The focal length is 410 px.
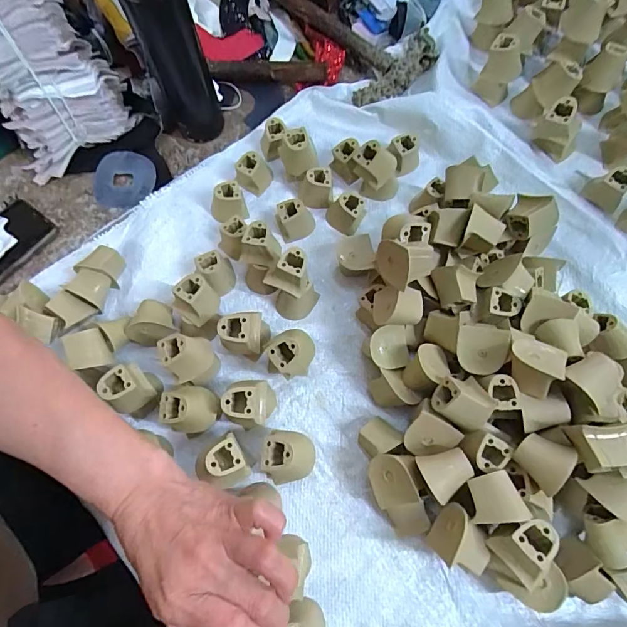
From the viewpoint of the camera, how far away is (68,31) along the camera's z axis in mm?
481

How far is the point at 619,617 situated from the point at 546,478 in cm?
16.9

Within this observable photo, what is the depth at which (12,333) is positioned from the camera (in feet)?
0.862

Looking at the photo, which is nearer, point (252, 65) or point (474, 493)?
point (474, 493)

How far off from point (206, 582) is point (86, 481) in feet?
0.327

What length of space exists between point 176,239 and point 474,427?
1.309ft

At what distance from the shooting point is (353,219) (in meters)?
0.501

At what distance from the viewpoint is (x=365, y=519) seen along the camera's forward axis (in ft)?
1.318

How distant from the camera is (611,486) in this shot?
0.354m

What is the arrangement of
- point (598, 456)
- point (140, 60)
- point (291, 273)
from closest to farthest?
point (598, 456) → point (291, 273) → point (140, 60)

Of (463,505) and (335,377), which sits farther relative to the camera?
(335,377)

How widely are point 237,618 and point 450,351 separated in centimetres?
29.2

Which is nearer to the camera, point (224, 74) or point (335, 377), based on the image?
point (335, 377)

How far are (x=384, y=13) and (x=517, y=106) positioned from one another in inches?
10.12

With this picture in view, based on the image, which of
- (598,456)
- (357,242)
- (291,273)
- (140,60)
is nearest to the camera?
(598,456)

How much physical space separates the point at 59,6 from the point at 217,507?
1.813 ft

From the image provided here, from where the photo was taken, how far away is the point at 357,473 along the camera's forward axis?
0.416 m

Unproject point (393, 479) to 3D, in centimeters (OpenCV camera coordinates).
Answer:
(7.2, 14.9, 36.7)

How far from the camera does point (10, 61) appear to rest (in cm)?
45.1

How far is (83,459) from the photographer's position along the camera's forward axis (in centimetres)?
26.2

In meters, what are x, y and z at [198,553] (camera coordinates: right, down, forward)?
(-0.068, 0.141, 0.242)

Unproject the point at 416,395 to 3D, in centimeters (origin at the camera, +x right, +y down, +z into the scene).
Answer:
(10.4, 8.3, 41.2)

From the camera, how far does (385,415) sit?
429mm
